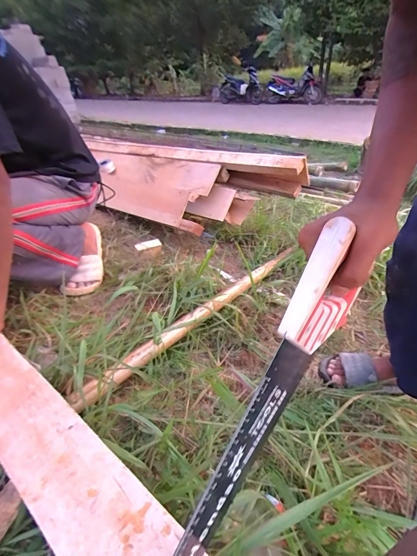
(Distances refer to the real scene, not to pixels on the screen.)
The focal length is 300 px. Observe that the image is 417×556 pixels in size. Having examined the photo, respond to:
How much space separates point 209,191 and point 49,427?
101.3 centimetres

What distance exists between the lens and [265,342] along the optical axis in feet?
2.72

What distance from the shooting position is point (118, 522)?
0.33 m

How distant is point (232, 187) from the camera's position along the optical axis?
1.27m

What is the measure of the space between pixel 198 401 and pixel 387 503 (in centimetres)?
39.1

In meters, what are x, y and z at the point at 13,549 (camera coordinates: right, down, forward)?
(-0.243, 0.339, 0.375)

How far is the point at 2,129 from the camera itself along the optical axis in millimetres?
553

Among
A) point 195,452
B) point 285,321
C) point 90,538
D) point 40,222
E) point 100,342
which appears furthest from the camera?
point 40,222

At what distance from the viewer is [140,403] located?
60.0 cm

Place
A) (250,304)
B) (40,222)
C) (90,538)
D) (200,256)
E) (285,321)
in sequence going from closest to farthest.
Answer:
(285,321) → (90,538) → (40,222) → (250,304) → (200,256)

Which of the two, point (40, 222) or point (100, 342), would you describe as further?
point (40, 222)

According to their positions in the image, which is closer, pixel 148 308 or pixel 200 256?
pixel 148 308

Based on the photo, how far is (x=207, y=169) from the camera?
4.141 feet

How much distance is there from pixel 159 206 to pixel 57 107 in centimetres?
53.4

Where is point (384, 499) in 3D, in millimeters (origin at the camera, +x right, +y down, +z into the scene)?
(325, 410, 556)

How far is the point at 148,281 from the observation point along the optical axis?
0.94 m

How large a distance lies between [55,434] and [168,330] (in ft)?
1.14

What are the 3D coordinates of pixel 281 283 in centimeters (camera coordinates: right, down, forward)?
(25.0, 2.0, 102.8)

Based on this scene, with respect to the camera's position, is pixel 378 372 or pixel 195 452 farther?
pixel 378 372

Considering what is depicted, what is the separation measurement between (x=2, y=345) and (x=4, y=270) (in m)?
0.15

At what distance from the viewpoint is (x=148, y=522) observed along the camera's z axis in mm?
329

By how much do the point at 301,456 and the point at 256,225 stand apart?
98.8 cm

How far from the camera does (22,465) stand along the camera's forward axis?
1.283ft
